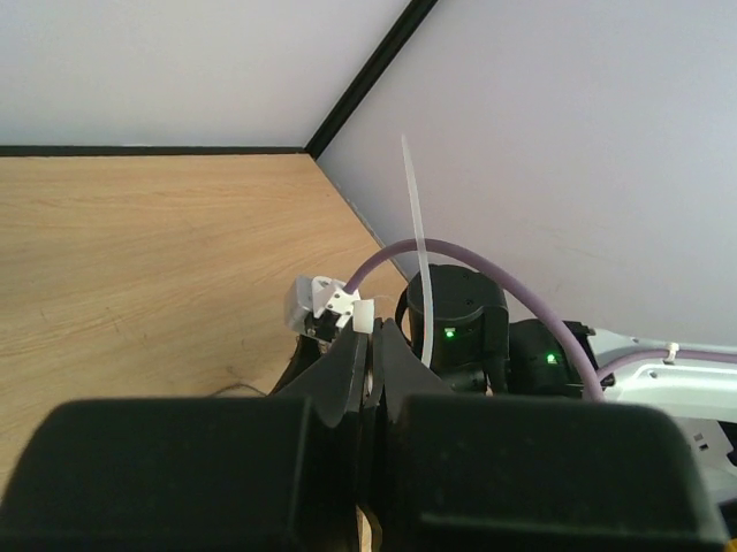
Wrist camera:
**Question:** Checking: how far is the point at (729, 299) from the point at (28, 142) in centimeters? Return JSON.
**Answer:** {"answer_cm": 101.5}

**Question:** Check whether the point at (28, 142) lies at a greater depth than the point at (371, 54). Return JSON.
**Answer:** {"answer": false}

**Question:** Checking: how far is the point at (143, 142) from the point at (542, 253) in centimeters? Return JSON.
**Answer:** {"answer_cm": 69.8}

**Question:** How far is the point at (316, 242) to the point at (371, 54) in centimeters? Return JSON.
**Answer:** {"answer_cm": 39.0}

